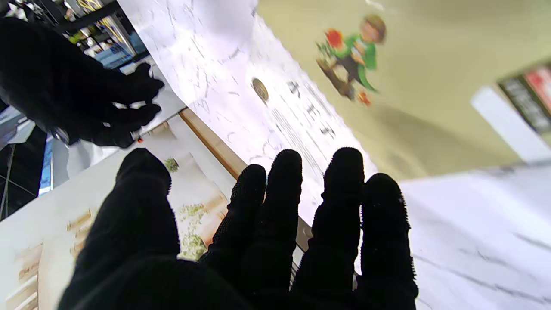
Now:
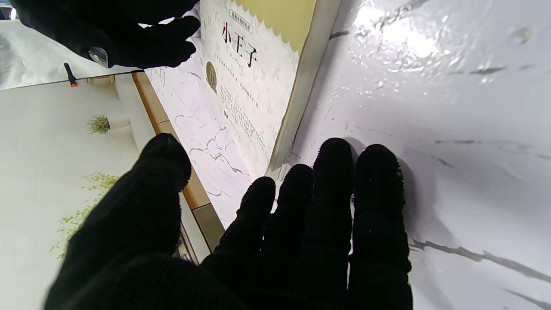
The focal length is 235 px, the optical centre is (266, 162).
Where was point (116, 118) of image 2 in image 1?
[180, 155]
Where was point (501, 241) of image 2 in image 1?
out of view
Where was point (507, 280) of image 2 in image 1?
out of view
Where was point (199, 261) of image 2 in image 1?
hidden
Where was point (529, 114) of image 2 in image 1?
out of view
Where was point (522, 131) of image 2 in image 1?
out of view
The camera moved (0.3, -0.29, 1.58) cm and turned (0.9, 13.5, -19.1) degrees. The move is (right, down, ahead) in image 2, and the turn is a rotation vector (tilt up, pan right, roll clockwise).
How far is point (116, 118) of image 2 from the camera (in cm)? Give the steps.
In image 1: (180, 155)
Lens distortion: small
Corrected for the turn = (180, 155) rotated by (-0.9, -13.5, 19.1) degrees = (119, 117)
Shift in x = 119 - 116 = 3 px, too small to triangulate
Depth: about 83.9 cm
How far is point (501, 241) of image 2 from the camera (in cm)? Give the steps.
In image 1: out of view, so can't triangulate
Depth: about 7.8 cm
